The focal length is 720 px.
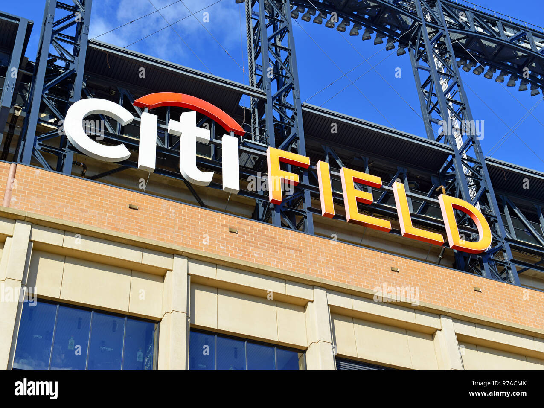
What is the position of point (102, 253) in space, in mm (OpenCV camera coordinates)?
(-4610, 1349, 19506)

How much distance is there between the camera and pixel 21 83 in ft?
87.0

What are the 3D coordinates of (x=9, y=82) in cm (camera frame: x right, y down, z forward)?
(-871, -405, 2386)

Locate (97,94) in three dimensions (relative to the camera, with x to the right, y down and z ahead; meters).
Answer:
(-7.00, -4.40, 28.77)

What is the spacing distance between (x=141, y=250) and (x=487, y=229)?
586 inches

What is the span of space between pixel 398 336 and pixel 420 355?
0.85m

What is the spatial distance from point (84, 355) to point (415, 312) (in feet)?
34.5

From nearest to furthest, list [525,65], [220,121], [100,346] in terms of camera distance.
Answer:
[100,346], [220,121], [525,65]

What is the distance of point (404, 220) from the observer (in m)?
26.9

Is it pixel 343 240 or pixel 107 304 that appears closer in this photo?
pixel 107 304

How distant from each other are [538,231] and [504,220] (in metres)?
1.84

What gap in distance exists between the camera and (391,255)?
2476 cm

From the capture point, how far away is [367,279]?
2355cm

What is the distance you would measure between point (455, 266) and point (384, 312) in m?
10.5

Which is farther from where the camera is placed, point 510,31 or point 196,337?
point 510,31

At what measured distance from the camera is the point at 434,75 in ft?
115

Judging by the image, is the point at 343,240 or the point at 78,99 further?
the point at 343,240

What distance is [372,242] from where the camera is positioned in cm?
3087

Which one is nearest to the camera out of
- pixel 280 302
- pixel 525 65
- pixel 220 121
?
pixel 280 302

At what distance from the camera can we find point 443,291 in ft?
80.7

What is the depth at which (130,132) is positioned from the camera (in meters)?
27.6

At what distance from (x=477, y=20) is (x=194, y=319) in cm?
2897

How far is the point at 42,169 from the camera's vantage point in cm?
2094
